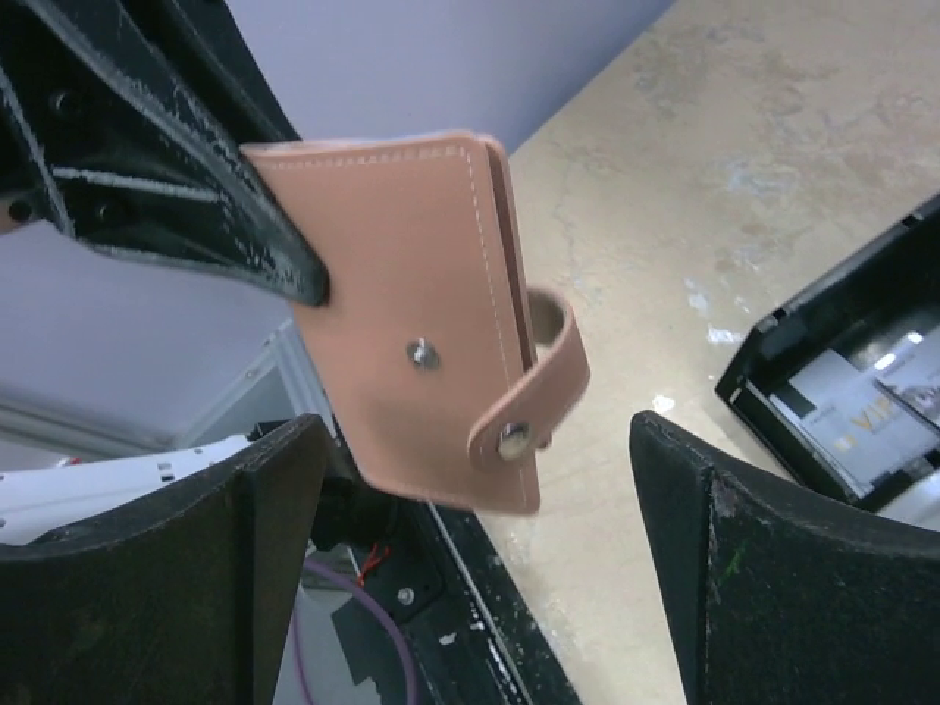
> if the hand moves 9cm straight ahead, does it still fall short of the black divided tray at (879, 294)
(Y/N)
Y
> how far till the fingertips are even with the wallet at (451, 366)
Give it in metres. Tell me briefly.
The approach depth from the fingertips to the wallet at (451, 366) is about 0.006m.
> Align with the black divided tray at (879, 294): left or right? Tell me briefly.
From the hand's current position, the black divided tray at (879, 294) is to the right.
